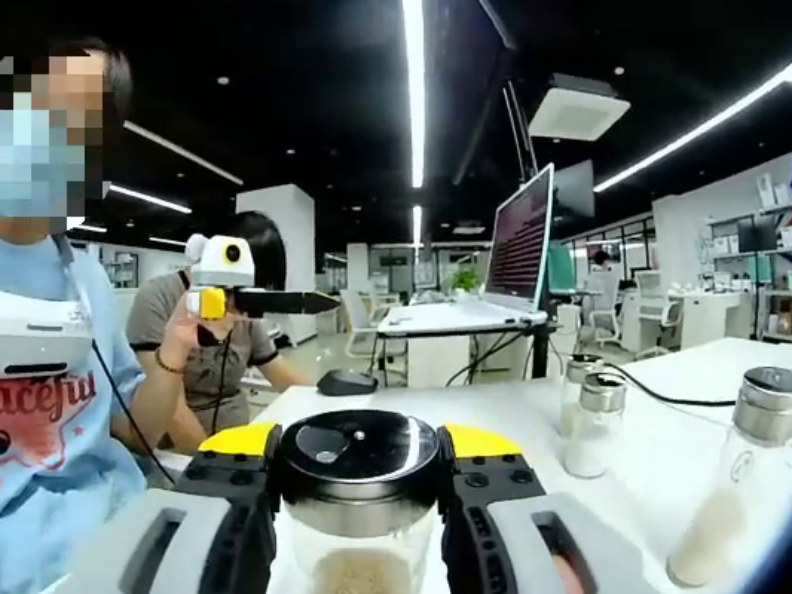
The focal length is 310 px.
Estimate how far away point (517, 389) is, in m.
0.449
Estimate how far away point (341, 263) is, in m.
5.489
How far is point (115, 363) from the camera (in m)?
0.347
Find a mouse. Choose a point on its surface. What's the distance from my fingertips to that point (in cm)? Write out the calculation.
Where the fingertips would meet: at (388, 413), depth: about 12.8 cm
Mouse: at (346, 380), depth: about 49.2 cm
Forward = object depth - fingertip depth = 49.2 - 12.8 = 36.4 cm
Right of the fingertips: about -3.6 cm
Down from the fingertips: about 10.0 cm
Distance = sqrt(forward^2 + right^2 + down^2) = sqrt(36.4^2 + (-3.6)^2 + 10.0^2) = 37.9 cm
